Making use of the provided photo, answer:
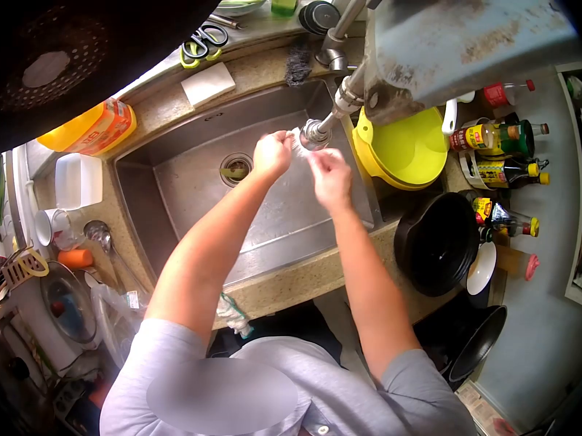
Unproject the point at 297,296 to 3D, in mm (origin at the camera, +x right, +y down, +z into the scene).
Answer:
(16, 181, 496)

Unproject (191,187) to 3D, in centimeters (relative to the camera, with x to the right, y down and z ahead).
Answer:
(-30.7, -9.2, 63.9)

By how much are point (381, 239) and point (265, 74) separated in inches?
18.40

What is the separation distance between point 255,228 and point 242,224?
13.95 inches

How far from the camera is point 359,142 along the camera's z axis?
44.5cm

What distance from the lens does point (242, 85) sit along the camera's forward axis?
41.6 cm

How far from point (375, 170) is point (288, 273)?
29.7 centimetres

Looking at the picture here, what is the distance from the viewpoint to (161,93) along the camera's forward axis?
0.387 m

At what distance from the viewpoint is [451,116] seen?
34.8 cm

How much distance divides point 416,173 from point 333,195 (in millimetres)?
277

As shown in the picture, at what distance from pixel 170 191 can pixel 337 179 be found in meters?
0.526

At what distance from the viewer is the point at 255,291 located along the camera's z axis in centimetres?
48.2

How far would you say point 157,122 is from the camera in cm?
39.9

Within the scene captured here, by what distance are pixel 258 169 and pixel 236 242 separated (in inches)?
5.61

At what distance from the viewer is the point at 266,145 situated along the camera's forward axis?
1.426 feet

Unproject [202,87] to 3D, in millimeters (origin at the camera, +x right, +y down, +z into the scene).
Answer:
(-181, -271, 379)

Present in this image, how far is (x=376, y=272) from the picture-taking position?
337 millimetres

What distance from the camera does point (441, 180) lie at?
0.531 metres
